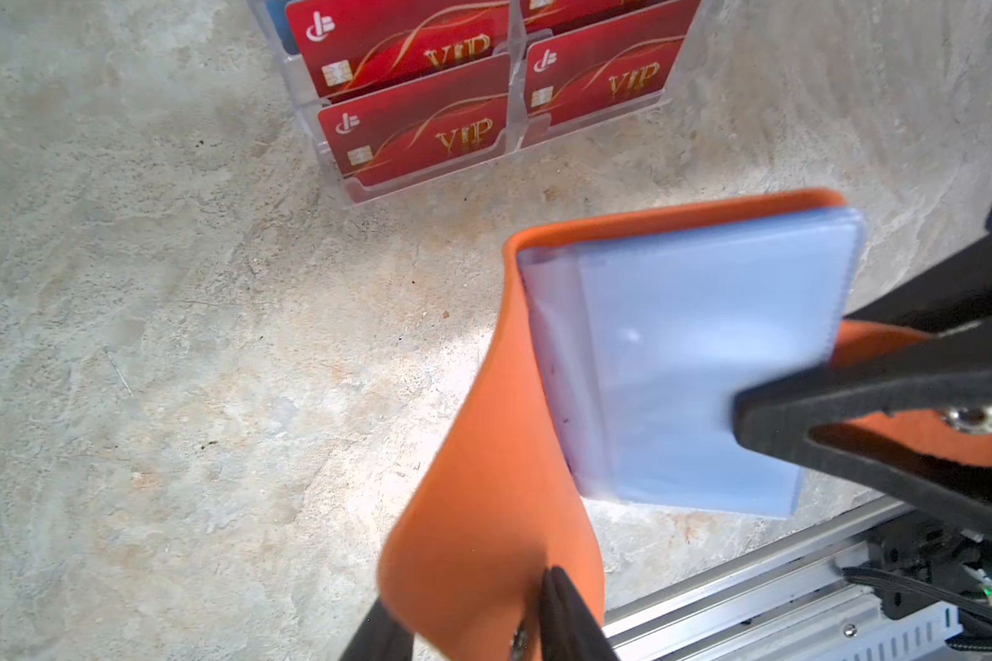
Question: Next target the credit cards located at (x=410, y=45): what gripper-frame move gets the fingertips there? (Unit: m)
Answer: 0.024 m left, 0.114 m up, 0.145 m forward

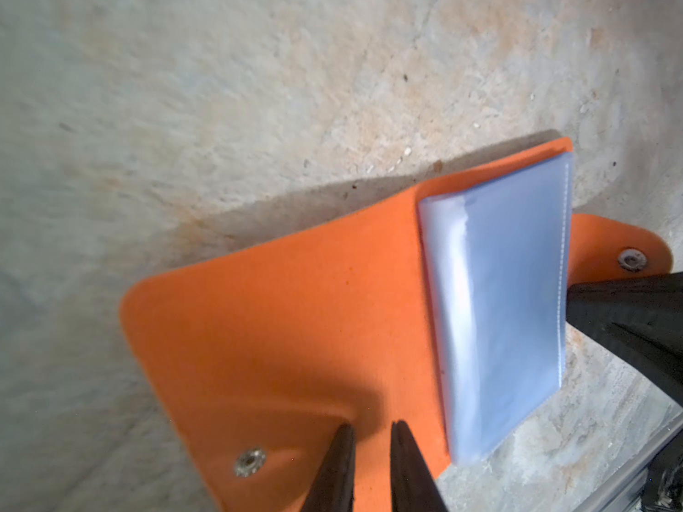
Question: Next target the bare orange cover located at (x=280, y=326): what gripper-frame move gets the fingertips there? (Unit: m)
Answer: 0.022 m left, 0.040 m up, 0.001 m forward

